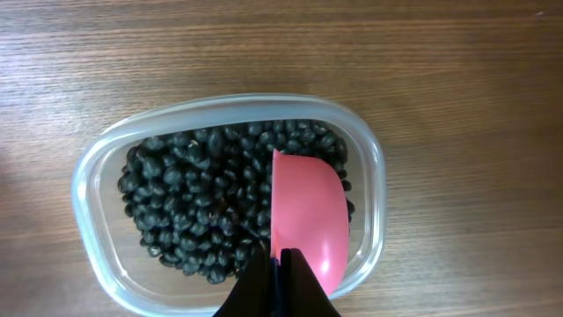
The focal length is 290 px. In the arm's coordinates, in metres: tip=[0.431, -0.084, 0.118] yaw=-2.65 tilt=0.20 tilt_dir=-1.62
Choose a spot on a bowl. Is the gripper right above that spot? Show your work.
Bowl: pixel (151, 287)
Going straight down, the gripper lands at: (273, 236)
Offset right in the picture ≈ -0.068 m
Offset up in the picture ≈ -0.059 m
Picture right, in the arm's axes = (cos(yaw), sin(yaw)) = (cos(-2.65), sin(-2.65)) = (-0.882, -0.472)
Picture up, in the arm's axes = (-sin(yaw), cos(yaw)) = (0.472, -0.882)
Move = offset right × picture right + offset up × picture up = -0.068 × (-0.882, -0.472) + (-0.059) × (0.472, -0.882) = (0.032, 0.084) m
New position = tip + move = (0.431, -0.084) + (0.032, 0.084) = (0.463, 0.000) m
Length of the move = √(0.032² + 0.084²) = 0.090 m
Lined up (within 0.02 m)? 0.090 ≥ 0.02, so no
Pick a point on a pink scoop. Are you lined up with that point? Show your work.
Pink scoop: pixel (310, 211)
Going straight down, the gripper lands at: (273, 236)
Offset right in the picture ≈ 0.016 m
Offset up in the picture ≈ 0.006 m
Picture right, in the arm's axes = (cos(yaw), sin(yaw)) = (cos(-2.65), sin(-2.65)) = (-0.882, -0.472)
Picture up, in the arm's axes = (-sin(yaw), cos(yaw)) = (0.472, -0.882)
Move = offset right × picture right + offset up × picture up = 0.016 × (-0.882, -0.472) + 0.006 × (0.472, -0.882) = (-0.011, -0.013) m
New position = tip + move = (0.431, -0.084) + (-0.011, -0.013) = (0.420, -0.097) m
Length of the move = √((-0.011)² + (-0.013)²) = 0.017 m
Lined up (within 0.02 m)? 0.017 < 0.02, so yes
